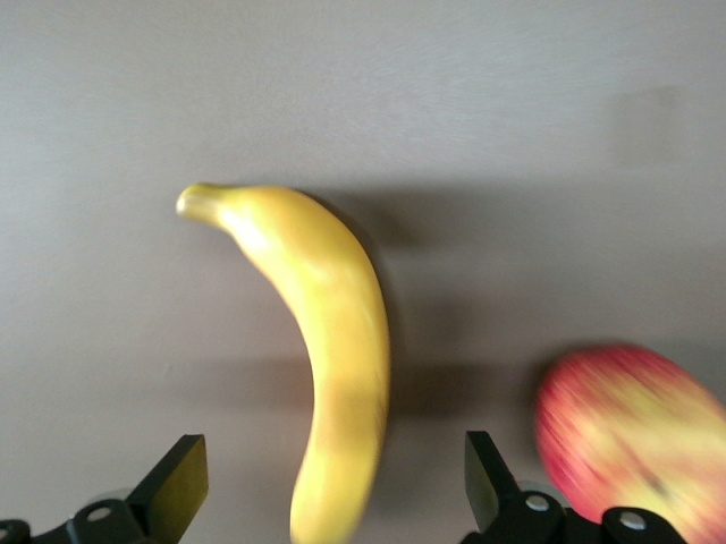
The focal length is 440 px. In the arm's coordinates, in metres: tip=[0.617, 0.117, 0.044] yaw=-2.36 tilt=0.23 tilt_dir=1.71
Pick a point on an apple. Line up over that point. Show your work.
Apple: at (631, 431)
Where the gripper would land: (348, 411)
Gap right in the picture: about 0.104 m
Gap up in the picture: about 0.010 m (measured in the arm's xy plane; from this camera angle, the point appears below the landing spot)
Picture right, in the arm's axes = (cos(yaw), sin(yaw)) = (cos(-2.36), sin(-2.36)) = (-0.710, -0.704)
Picture up, in the arm's axes = (-sin(yaw), cos(yaw)) = (0.704, -0.710)
Move = gap right * picture right + gap up * picture up = 0.104 * (-0.710, -0.704) + 0.010 * (0.704, -0.710) = (-0.067, -0.080) m
New position = tip + move = (0.617, 0.117) + (-0.067, -0.080) = (0.550, 0.037) m
Length of the move = sqrt((-0.067)^2 + (-0.080)^2) = 0.104 m
Already lined up (within 0.02 m)? 0.104 >= 0.02, so no
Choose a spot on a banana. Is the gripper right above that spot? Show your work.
Banana: at (296, 243)
Where the gripper would land: (348, 411)
Gap right in the picture: about -0.021 m
Gap up in the picture: about 0.070 m
Picture right, in the arm's axes = (cos(yaw), sin(yaw)) = (cos(-2.36), sin(-2.36)) = (-0.710, -0.704)
Picture up, in the arm's axes = (-sin(yaw), cos(yaw)) = (0.704, -0.710)
Move = gap right * picture right + gap up * picture up = -0.021 * (-0.710, -0.704) + 0.070 * (0.704, -0.710) = (0.064, -0.035) m
New position = tip + move = (0.617, 0.117) + (0.064, -0.035) = (0.681, 0.082) m
Length of the move = sqrt(0.064^2 + (-0.035)^2) = 0.073 m
Lined up (within 0.02 m)? 0.073 >= 0.02, so no
